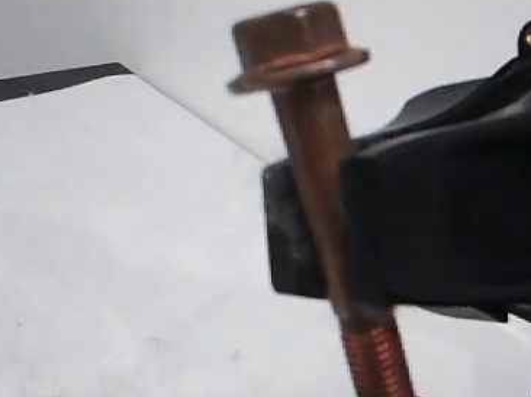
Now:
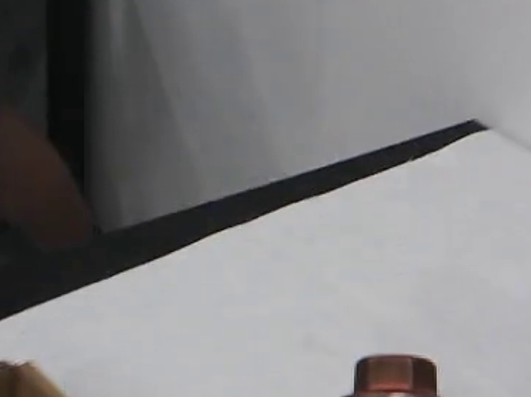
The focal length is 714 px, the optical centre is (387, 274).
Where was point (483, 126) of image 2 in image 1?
[126, 70]
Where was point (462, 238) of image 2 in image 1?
[71, 177]
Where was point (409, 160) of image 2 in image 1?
[29, 94]
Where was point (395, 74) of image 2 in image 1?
[27, 10]
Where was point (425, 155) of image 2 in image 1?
[48, 95]
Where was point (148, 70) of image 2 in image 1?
out of view
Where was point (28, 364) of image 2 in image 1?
out of view
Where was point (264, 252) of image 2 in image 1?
out of view
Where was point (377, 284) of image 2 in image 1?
out of view
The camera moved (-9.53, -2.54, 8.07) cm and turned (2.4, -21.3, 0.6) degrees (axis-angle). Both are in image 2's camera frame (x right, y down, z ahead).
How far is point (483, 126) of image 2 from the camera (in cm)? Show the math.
In image 1: (126, 70)
Lens distortion: small
Corrected for the turn = (126, 70) rotated by (-2.4, 21.3, -0.6) degrees = (402, 115)
Parallax in x = 402 - 483 = -81 px
Pixels from centre = 402 - 387 = 15 px
Depth = (focal length × move right - pixels from centre × move ahead) / parallax = (714 × (-9.53) - 15 × 8.07) / (-81) = (-6804.42 - 121.05) / (-81) = -6925.47 / (-81) = 85.5 cm
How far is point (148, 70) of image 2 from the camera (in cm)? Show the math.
In image 1: out of view, so can't triangulate
Depth by eye ≈ 115.1 cm
